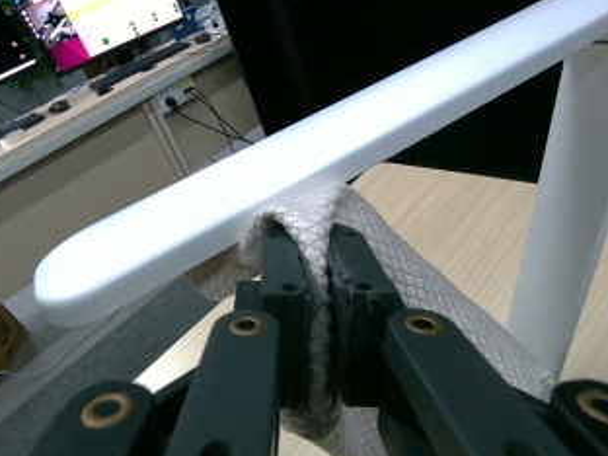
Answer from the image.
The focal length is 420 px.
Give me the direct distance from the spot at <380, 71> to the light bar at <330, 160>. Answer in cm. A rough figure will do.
138 centimeters
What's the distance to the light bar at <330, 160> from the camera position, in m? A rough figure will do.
0.10 meters
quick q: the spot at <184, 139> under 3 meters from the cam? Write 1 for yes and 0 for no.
1
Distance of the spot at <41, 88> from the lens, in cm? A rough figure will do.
174 centimeters
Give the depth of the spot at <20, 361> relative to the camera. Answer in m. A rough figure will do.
1.58 meters
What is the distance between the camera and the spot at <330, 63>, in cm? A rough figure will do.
148 centimeters
